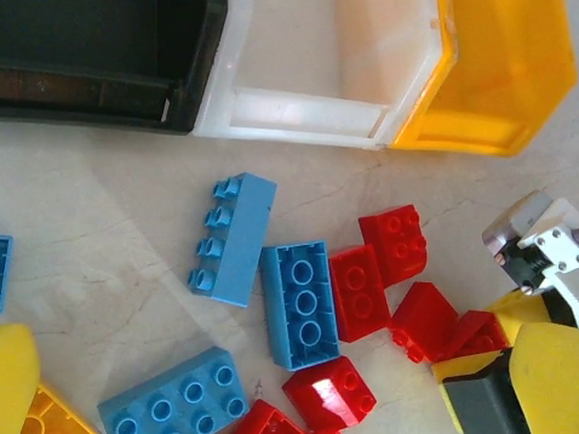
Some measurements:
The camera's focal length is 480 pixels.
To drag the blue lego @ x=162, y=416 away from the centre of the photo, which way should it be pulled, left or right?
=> left
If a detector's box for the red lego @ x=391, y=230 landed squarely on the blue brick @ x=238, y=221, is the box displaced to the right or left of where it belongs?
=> left
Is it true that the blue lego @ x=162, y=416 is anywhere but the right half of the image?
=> yes
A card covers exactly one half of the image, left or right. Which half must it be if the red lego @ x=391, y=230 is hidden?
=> right
